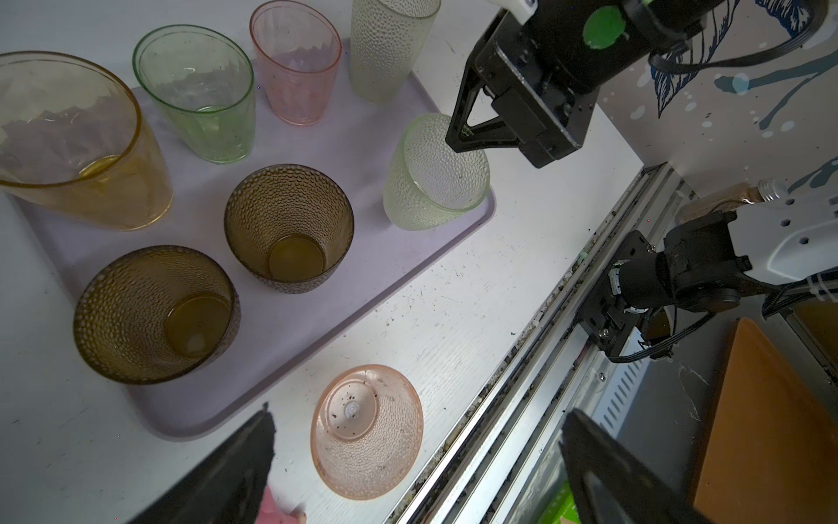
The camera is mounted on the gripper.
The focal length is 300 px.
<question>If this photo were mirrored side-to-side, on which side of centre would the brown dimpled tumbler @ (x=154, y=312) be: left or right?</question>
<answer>right</answer>
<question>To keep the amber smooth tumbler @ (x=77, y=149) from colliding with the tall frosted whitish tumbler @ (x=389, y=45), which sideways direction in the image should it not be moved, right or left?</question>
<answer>right</answer>
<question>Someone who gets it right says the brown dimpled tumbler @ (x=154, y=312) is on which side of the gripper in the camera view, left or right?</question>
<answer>left</answer>
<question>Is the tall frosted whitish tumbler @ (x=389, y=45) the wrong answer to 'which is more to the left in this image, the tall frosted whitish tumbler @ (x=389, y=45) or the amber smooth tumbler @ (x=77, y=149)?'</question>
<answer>yes</answer>
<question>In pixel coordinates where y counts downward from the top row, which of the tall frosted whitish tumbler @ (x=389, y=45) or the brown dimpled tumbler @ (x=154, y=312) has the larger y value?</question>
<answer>the brown dimpled tumbler</answer>
